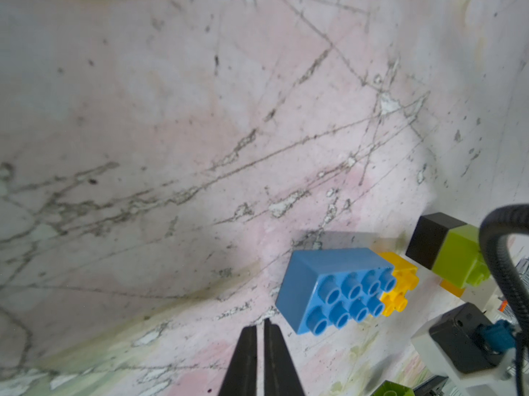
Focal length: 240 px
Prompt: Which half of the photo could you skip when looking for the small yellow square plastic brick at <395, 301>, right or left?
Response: left

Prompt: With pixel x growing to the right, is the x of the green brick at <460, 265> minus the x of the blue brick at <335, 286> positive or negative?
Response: positive

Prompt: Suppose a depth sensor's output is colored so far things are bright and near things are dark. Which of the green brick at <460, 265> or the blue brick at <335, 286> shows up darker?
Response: the blue brick

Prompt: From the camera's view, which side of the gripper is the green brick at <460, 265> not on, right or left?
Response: left

